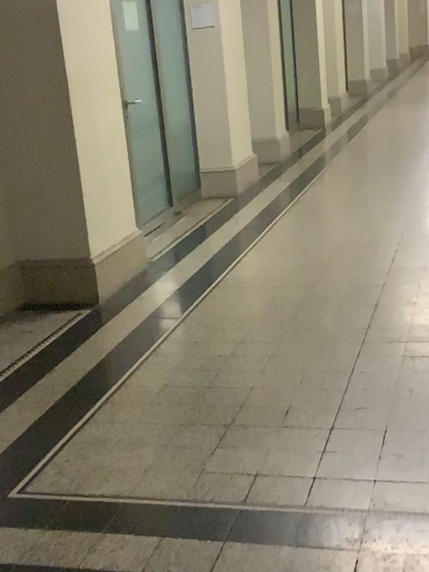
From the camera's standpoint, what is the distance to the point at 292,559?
2707 mm

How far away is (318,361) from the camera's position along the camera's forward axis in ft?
13.9

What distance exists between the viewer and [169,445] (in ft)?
11.7

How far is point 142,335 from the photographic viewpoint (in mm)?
4865

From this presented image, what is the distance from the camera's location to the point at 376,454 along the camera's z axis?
3.31 m

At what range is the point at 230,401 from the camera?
12.9ft

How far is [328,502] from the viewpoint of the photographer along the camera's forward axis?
3013mm

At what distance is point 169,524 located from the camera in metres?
2.98

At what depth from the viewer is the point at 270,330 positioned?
4.73 m
